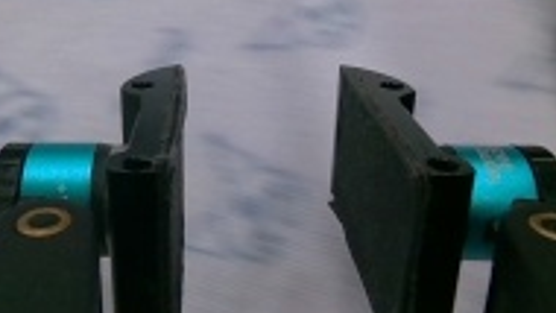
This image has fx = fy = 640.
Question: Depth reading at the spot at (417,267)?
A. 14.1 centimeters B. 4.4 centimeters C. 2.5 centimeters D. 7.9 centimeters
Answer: D

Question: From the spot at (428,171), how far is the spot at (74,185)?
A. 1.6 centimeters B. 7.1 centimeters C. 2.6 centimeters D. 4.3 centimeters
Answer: D

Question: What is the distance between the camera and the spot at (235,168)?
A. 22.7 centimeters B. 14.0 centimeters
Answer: B

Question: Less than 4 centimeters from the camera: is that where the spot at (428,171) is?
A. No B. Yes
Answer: A

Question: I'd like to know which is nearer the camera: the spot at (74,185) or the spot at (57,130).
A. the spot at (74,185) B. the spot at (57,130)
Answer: A

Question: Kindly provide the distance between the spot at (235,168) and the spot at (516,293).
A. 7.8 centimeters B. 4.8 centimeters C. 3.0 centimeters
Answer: A

